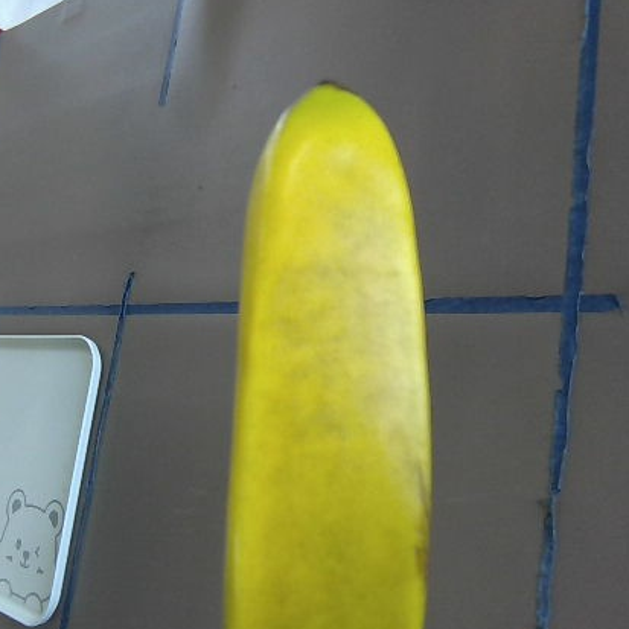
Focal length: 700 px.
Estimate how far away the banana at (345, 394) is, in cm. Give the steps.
Actual size ≈ 3.2 cm
Endpoints: (236, 390), (428, 398)
Apparent size = √((428 − 236)² + (398 − 390)²) = 192 px
Depth = focal length × actual size ÷ apparent size = 700 × 3.2 ÷ 192 = 11.7 cm
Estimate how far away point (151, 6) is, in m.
0.74
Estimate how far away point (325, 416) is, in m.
0.11
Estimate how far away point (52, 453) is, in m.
0.68
